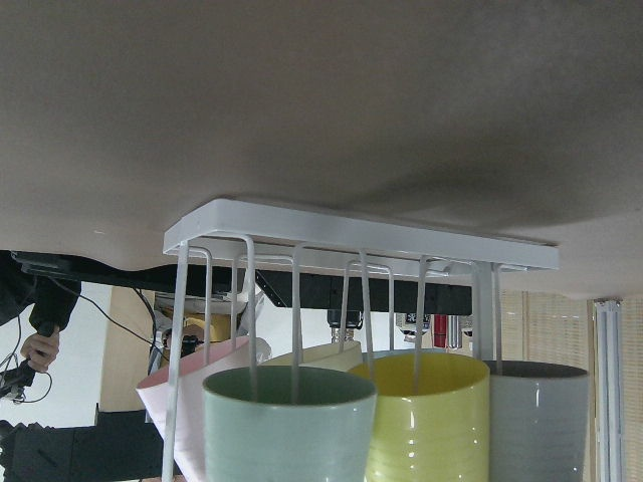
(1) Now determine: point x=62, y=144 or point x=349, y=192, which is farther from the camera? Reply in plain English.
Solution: Point x=349, y=192, it's more distant.
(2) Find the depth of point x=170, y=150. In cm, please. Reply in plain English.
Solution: Close to 14.3 cm.
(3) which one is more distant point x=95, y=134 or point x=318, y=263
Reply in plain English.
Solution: The more distant is point x=318, y=263.
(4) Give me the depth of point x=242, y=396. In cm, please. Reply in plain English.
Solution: Somewhere near 21.8 cm.
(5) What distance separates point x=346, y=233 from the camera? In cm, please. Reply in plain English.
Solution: It's about 22.3 cm away.
